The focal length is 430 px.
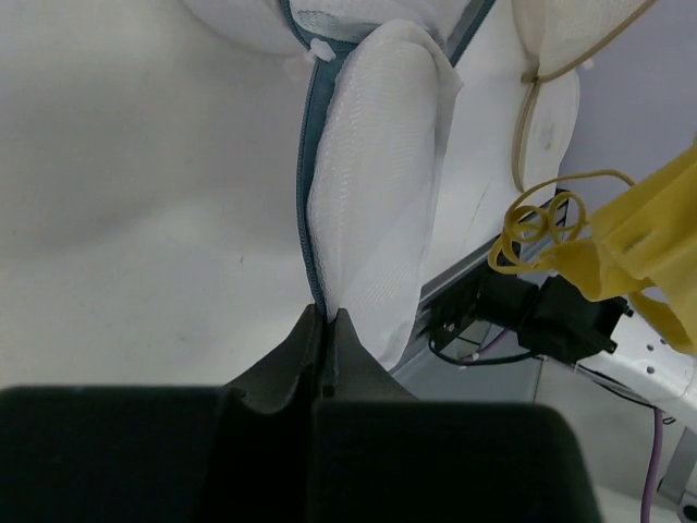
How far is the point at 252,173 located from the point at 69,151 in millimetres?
97

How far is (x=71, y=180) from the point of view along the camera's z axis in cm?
19.1

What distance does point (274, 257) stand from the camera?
29.1cm

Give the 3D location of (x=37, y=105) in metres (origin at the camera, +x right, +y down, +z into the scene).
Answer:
(-0.128, -0.066, 0.174)

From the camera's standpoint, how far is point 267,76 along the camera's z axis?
24.6 centimetres

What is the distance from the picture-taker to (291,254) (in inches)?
11.84

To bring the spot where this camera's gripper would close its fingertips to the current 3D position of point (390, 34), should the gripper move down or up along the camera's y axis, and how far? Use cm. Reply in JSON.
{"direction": "up", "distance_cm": 9.3}

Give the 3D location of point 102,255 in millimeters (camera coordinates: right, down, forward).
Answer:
(-121, -4, 210)

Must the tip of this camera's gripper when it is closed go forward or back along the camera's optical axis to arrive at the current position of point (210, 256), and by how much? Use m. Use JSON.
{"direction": "forward", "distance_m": 0.105}

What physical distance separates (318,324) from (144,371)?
0.558ft

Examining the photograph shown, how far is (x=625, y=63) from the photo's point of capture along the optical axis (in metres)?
0.57

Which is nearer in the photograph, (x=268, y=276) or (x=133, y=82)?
(x=133, y=82)

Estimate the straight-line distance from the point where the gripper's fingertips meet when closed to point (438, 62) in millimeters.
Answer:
109

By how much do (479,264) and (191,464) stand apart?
0.51 meters

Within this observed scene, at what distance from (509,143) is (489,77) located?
0.319 feet

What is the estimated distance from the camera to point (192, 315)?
25.7 centimetres

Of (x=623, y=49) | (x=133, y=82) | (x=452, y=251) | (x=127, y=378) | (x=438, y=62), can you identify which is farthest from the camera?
(x=623, y=49)

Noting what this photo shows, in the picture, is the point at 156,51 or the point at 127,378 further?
the point at 127,378

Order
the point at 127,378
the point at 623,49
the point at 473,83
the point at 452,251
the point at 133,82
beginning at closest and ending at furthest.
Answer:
the point at 133,82 → the point at 127,378 → the point at 473,83 → the point at 452,251 → the point at 623,49

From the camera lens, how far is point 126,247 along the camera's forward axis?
21.7 centimetres

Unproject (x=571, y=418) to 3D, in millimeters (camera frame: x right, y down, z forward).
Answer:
(507, 349, 954)

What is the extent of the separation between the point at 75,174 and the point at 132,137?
0.03 meters

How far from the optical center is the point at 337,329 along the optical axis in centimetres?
11.7

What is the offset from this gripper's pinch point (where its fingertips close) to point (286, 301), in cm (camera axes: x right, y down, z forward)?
(-3.8, 0.9, 16.1)

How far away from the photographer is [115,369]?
23.2 centimetres

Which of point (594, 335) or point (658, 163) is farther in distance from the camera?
point (658, 163)

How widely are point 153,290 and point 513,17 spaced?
420mm
